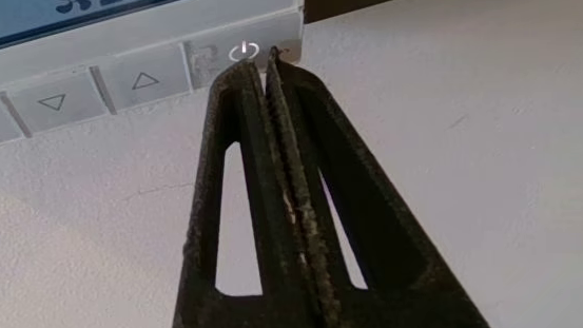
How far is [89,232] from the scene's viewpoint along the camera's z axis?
19.3 cm

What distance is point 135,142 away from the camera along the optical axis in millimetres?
164

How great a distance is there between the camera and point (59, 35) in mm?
96

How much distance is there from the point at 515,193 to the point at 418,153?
2.79 inches

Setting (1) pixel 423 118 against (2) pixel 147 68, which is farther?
(1) pixel 423 118

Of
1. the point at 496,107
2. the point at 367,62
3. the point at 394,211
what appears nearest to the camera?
the point at 394,211

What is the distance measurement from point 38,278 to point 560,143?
0.179 meters

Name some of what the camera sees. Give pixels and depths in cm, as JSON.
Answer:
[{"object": "up-arrow button", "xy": [144, 81], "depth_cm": 11.2}, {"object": "power button", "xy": [245, 53], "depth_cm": 11.4}, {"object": "down-arrow button", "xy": [52, 103], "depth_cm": 10.9}]

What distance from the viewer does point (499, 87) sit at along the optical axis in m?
0.203

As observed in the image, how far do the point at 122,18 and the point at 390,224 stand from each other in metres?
0.048

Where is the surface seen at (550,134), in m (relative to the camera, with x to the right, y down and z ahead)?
(0.083, -0.010, 0.240)

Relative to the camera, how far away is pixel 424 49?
0.176 meters

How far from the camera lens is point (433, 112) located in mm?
203

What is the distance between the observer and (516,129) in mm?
229

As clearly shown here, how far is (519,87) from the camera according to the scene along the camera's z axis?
207 mm

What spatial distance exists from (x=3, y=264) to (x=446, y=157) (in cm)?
14.3

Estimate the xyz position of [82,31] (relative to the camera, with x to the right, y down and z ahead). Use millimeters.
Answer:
(-31, -20, 97)

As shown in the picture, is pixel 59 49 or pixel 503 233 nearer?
pixel 59 49
